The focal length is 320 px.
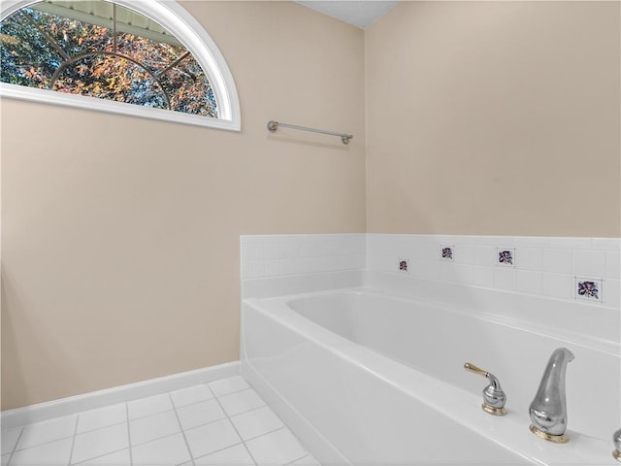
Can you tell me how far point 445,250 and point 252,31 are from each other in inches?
70.0

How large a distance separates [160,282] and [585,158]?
2.06 meters

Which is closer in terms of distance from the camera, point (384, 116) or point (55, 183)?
point (55, 183)

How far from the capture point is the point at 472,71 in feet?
5.65

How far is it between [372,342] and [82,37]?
2328mm

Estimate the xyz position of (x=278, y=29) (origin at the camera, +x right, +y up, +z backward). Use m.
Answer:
(-0.21, 1.33, -2.10)

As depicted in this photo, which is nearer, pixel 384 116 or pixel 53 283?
pixel 53 283

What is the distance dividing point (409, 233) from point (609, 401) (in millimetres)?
1212

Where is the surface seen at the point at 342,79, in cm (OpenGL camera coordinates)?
(23, 112, -235)

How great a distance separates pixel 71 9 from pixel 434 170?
2.13m

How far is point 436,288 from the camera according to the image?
190 cm

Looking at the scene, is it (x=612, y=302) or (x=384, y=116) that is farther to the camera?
(x=384, y=116)

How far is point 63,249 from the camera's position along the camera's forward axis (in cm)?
153

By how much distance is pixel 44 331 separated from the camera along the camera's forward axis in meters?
1.50

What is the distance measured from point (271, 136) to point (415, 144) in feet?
3.03

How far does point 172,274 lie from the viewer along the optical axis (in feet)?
5.82

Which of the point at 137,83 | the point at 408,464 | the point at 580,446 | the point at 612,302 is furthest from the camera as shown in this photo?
the point at 137,83

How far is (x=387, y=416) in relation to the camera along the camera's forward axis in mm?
883

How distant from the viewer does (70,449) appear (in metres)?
1.30

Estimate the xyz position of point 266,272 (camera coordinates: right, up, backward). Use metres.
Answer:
(-0.28, -0.25, -2.05)

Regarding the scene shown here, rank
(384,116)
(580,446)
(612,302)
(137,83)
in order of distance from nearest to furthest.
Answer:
(580,446), (612,302), (137,83), (384,116)

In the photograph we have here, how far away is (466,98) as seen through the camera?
175 centimetres

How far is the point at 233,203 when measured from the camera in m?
1.94
